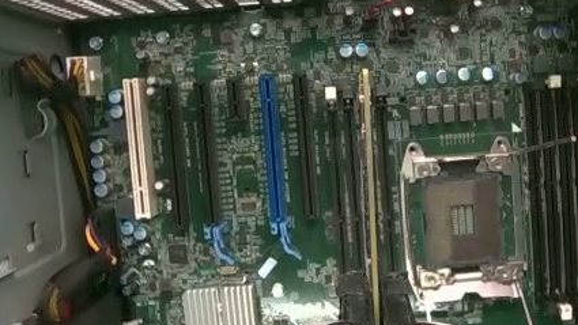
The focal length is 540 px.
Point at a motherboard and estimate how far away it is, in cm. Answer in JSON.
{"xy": [286, 150], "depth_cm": 34.0}
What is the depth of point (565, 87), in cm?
33.5
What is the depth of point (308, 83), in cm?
33.6
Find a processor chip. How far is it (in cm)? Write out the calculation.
Position in the image: (461, 204)
Opposite edges: (462, 176), (462, 267)
Span in the image = 267 - 176 = 91 px
Physical span ≈ 5.9 cm
Depth = focal length * physical span / span in the image = 540 * 5.9 / 91 = 35.0 cm
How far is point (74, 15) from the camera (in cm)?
31.0
